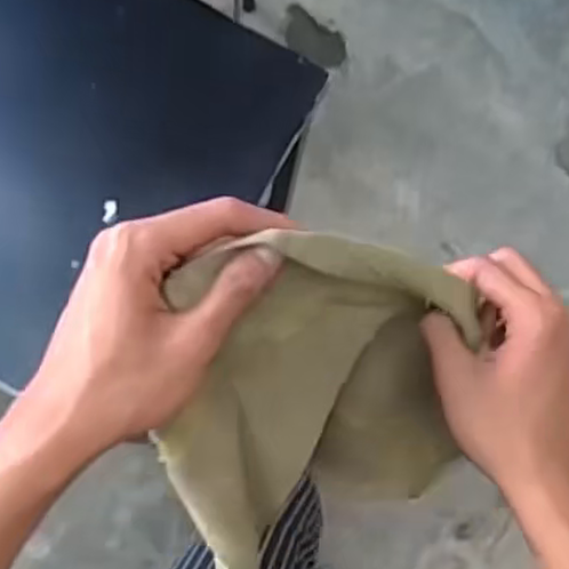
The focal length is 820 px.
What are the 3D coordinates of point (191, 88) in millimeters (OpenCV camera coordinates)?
(-106, -225, 947)

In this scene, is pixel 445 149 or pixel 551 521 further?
pixel 445 149

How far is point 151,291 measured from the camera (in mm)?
352

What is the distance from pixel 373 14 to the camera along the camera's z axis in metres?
1.453

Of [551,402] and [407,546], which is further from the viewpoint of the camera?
[407,546]

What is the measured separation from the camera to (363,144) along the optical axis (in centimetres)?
148.6

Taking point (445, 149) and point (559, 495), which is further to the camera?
point (445, 149)

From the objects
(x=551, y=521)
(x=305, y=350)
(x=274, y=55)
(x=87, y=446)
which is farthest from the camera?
(x=274, y=55)

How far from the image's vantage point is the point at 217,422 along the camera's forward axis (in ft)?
1.369

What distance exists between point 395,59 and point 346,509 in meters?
0.790

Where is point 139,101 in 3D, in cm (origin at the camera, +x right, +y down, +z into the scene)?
(-17.4, -22.1, 99.7)

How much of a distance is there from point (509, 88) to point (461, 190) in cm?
20.2

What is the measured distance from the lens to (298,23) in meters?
1.486

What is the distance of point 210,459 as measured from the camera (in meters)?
0.422

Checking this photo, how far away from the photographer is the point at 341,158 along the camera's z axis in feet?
4.985

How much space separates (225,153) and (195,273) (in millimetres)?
611

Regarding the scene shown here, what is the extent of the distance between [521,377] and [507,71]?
1.174 metres

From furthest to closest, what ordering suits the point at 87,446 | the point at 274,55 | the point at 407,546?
1. the point at 407,546
2. the point at 274,55
3. the point at 87,446

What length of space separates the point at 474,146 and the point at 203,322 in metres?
1.206

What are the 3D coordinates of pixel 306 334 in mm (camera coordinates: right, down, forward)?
(11, 25, 420)

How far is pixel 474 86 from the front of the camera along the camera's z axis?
146.2 cm

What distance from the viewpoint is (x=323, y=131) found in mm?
1522

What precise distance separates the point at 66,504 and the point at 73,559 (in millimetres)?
88
